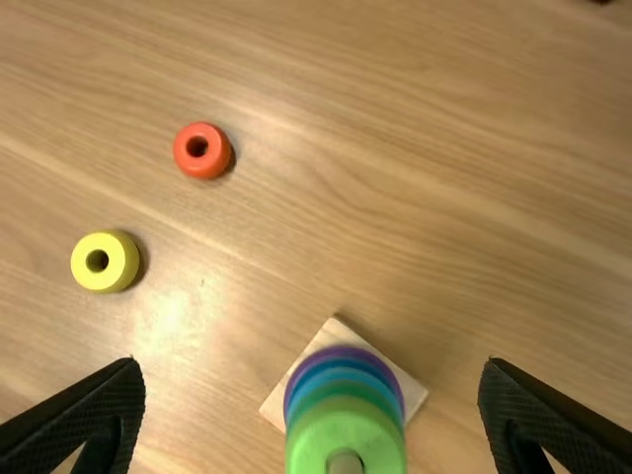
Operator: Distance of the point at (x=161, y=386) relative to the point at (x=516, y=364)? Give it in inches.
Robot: 10.3 in
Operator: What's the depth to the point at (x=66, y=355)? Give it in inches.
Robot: 11.5 in
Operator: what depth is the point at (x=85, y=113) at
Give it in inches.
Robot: 12.4 in
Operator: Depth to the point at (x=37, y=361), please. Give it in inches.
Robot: 11.6 in
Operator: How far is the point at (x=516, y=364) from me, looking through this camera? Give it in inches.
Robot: 10.8 in
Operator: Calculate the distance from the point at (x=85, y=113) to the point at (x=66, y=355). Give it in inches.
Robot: 7.7 in
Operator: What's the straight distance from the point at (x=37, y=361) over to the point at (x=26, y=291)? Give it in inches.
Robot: 2.2 in
